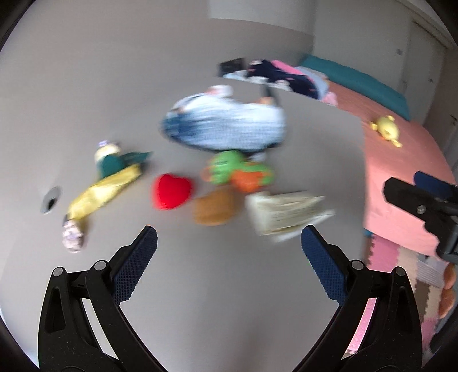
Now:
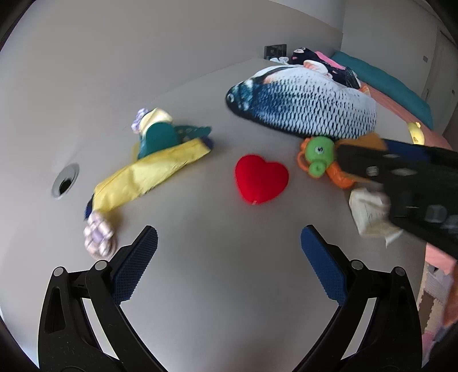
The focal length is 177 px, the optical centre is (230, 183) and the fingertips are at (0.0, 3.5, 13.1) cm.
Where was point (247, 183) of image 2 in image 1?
[159, 196]
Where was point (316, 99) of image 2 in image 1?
[219, 120]
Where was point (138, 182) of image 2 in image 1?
[97, 198]
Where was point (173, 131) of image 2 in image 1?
[119, 159]
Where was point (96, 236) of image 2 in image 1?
[70, 236]
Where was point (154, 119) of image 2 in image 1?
[106, 152]
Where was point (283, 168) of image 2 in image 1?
[186, 182]
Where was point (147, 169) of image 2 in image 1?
[102, 189]
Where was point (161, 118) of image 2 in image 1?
[110, 151]
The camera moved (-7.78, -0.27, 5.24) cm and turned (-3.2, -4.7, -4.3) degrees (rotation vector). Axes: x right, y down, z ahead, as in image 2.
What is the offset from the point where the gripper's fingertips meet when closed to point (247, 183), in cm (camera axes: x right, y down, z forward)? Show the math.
In image 1: (159, 196)
Lens distortion: small
Without the rotation = (159, 196) rotated by (3.2, 4.7, 4.3) degrees = (175, 181)
Parallax in x = 175 − 247 = -72 px
Pixels from centre = 175 − 230 = -55 px
Depth = (focal length × move right − pixels from centre × move ahead) ÷ parallax = (177 × (-7.78) − (-55) × 5.24) ÷ (-72) = (-1377.06 − (-288.2)) ÷ (-72) = -1088.86 ÷ (-72) = 15.1 cm
Right of the camera = (x − centre x) × depth ÷ focal length = (247 − 230) × 15.1 ÷ 177 = 1.5 cm
Down from the camera = (y − centre y) × depth ÷ focal length = (183 − 183) × 15.1 ÷ 177 = 0.0 cm
From the fingertips = (right, down, depth) − fingertips = (1.5, 0.0, 15.1) − (0.0, 3.5, 13.1) = (1.5, -3.5, 2.0) cm
Between the fingers? no
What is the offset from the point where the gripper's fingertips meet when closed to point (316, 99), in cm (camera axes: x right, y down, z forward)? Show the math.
In image 1: (219, 120)
Lens distortion: too large to triangulate
Estimated depth ≈ 14.7 cm
Right of the camera ≈ 8.6 cm
Down from the camera ≈ -8.4 cm
From the fingertips = (right, down, depth) − fingertips = (8.6, -8.4, 14.7) − (0.0, 3.5, 13.1) = (8.6, -11.9, 1.6) cm
Between the fingers? no
